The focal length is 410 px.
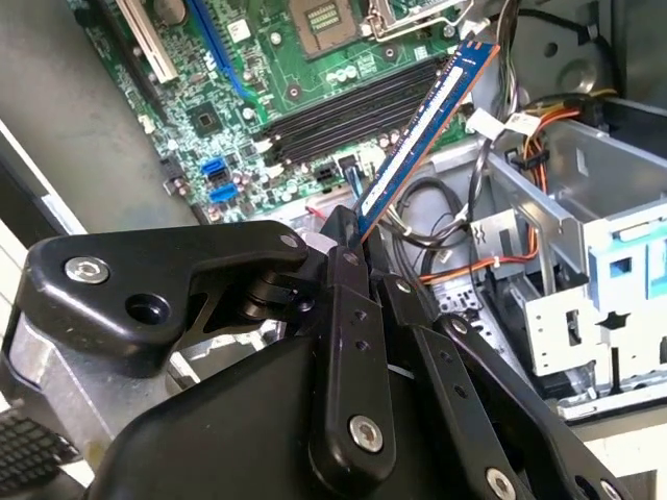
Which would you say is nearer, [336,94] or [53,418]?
[53,418]

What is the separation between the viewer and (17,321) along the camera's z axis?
0.068m

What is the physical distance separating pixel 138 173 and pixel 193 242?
24.4 centimetres

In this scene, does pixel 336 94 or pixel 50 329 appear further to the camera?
pixel 336 94

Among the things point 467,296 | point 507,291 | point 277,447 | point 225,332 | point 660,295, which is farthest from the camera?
point 467,296

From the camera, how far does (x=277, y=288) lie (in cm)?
10.6

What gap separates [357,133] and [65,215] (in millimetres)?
208

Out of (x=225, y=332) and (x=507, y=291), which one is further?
(x=507, y=291)

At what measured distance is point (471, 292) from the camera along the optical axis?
0.403 m

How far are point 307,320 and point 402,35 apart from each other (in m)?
0.261

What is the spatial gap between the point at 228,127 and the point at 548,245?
245mm

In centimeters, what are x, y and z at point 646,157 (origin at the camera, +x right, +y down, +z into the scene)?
(16.7, -4.8, 21.6)

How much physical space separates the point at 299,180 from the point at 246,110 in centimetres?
6.9

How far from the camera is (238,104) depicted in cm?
31.3

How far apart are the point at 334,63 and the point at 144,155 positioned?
159mm

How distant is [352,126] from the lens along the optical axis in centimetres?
31.7

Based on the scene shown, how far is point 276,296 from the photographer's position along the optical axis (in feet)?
0.349

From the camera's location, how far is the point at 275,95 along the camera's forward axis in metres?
0.310

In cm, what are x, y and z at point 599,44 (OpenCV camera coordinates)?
(19.9, -15.3, 30.4)

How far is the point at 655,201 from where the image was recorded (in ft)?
0.660

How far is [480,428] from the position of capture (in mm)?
75

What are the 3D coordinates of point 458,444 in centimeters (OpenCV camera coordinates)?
(2.1, 3.3, 6.9)

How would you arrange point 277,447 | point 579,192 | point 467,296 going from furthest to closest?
point 467,296 > point 579,192 > point 277,447
